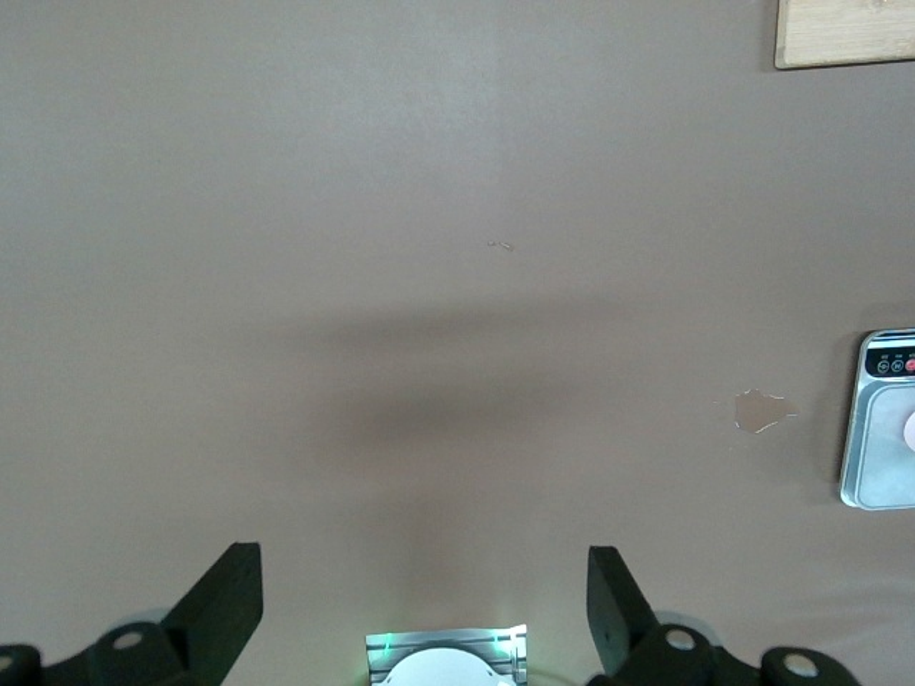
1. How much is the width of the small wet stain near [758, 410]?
5.4 cm
